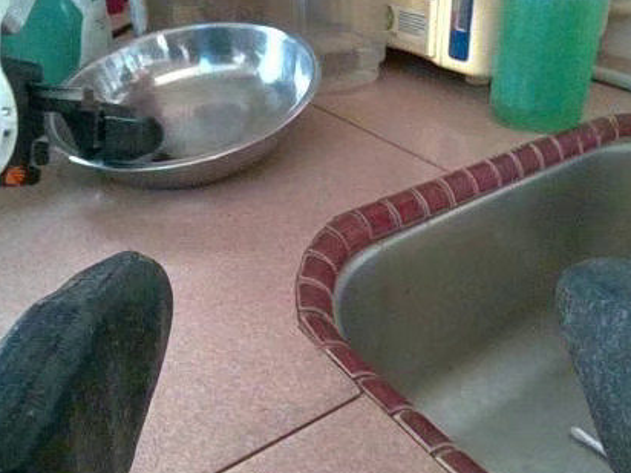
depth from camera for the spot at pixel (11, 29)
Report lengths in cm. Estimated at 27.8 cm.
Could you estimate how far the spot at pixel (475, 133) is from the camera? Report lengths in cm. Its depth is about 38.5 cm.
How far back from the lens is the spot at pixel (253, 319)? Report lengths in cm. 24.1 cm.
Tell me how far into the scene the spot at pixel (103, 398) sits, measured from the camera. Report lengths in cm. It's 7.2 cm away.
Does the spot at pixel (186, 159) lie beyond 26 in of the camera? No.
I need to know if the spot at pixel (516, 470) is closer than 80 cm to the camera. Yes.
